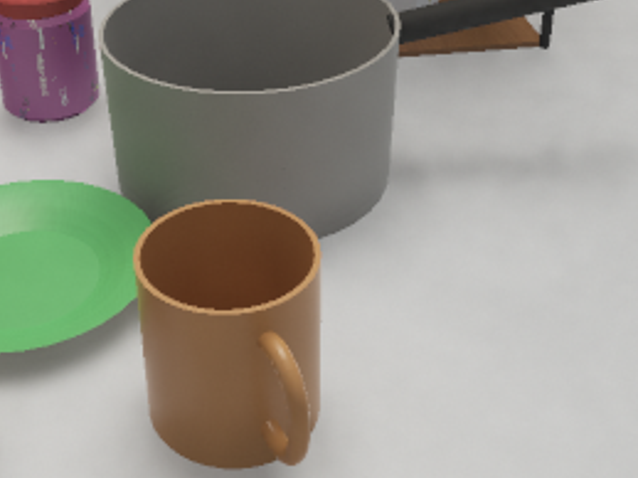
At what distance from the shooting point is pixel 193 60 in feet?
2.55

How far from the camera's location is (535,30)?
0.91 meters

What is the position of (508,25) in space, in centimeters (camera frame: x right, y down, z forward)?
(16.6, -18.9, 92.1)

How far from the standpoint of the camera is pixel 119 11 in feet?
2.28

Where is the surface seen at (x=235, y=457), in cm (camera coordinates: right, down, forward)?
(-4.2, 10.5, 51.5)

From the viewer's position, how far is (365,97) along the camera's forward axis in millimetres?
633

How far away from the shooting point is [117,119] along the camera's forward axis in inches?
25.87

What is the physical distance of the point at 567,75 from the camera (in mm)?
857

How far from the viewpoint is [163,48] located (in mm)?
754

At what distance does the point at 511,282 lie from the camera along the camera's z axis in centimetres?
64.2

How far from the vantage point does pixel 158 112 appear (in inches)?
24.18
